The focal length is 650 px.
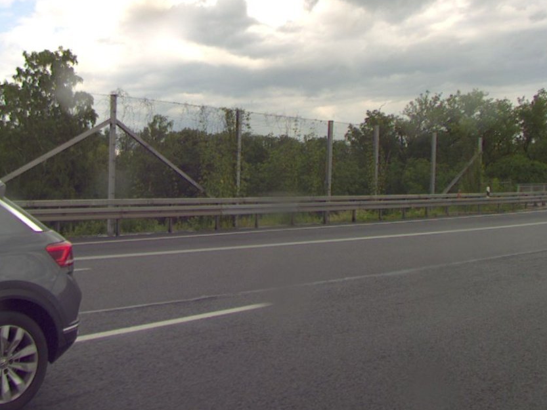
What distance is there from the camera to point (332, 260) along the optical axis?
1227cm

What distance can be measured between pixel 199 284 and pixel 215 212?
38.1 ft

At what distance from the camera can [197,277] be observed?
9.89 meters

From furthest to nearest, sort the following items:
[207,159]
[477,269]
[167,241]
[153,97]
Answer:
1. [207,159]
2. [153,97]
3. [167,241]
4. [477,269]

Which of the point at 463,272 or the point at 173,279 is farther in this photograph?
the point at 463,272

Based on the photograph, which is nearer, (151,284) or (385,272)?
(151,284)

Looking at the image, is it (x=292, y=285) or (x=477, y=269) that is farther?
(x=477, y=269)

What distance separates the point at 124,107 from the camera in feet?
66.3

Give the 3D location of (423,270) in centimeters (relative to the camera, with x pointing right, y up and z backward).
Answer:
(240, -103, -1146)

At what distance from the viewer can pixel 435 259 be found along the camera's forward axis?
13.1m

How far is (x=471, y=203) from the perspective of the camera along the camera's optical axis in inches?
1394

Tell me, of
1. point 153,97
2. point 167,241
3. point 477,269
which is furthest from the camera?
point 153,97

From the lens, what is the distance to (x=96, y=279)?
9.20 m

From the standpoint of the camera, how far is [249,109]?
24974 mm

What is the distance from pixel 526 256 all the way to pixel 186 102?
12331mm

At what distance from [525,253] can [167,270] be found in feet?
26.3

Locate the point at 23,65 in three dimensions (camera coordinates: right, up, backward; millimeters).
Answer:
(-22068, 11995, -54801)

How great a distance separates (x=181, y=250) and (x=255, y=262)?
2.22 meters

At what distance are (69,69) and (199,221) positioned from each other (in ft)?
111

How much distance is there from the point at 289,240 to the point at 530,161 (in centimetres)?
6751

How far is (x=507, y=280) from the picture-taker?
10.4 meters

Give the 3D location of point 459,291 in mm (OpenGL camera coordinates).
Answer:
(2407, -1099, -9366)

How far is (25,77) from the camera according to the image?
52.3 meters
